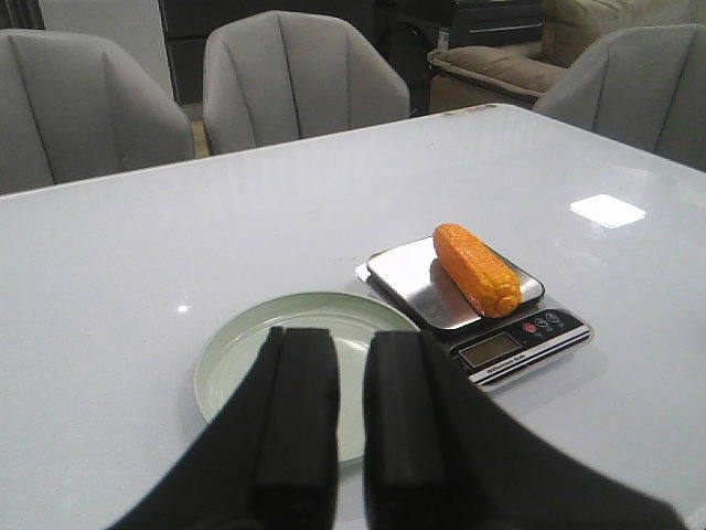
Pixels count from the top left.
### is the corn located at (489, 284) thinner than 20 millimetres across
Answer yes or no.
no

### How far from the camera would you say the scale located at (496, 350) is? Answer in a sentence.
Along the camera's viewing axis, the scale located at (496, 350) is 47.3 centimetres out.

